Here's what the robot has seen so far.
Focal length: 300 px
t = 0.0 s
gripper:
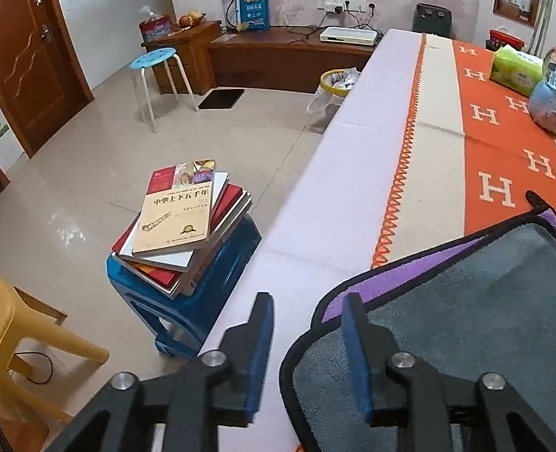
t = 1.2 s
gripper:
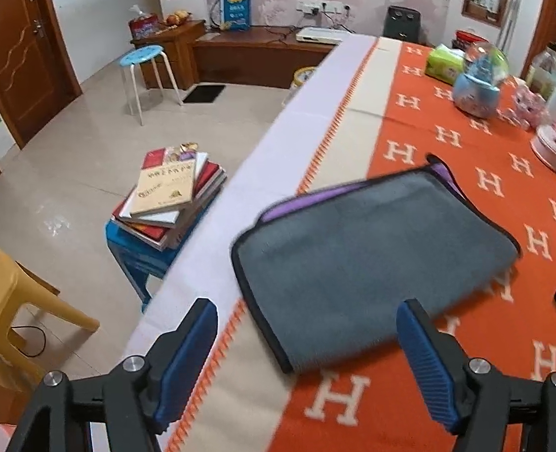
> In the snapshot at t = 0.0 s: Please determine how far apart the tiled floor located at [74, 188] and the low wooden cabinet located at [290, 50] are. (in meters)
1.60 m or so.
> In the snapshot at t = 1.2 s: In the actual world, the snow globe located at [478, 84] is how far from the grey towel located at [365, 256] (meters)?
About 0.44 m apart.
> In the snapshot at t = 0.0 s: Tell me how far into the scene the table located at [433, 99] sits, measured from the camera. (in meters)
It's about 0.39 m away.
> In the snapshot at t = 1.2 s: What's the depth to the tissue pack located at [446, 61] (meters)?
It's roughly 0.54 m from the lens.
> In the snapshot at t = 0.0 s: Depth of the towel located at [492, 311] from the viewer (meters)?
That's 0.18 m.
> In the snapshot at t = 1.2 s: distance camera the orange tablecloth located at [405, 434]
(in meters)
Roughly 0.20 m.
